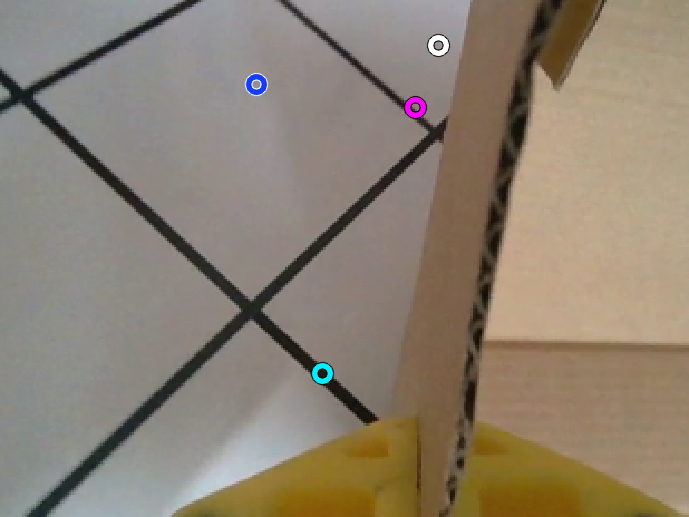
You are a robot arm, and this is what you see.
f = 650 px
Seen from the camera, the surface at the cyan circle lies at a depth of 19.9 cm.
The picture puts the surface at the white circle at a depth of 26.4 cm.
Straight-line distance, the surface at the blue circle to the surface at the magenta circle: 6.1 cm.
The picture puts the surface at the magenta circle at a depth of 24.8 cm.
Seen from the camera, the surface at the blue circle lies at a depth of 23.4 cm.
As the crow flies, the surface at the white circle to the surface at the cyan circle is 14.7 cm.
